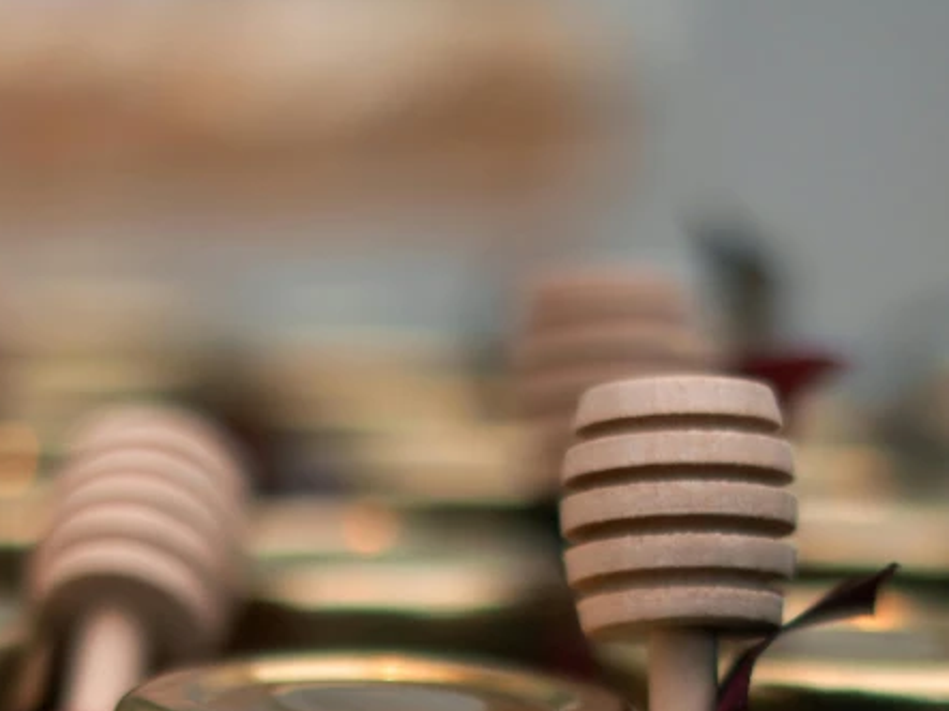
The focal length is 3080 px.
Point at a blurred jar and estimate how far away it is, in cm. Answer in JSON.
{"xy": [403, 583], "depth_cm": 33.2}
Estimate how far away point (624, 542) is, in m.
0.260
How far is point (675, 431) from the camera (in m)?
0.258
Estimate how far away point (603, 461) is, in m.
0.260
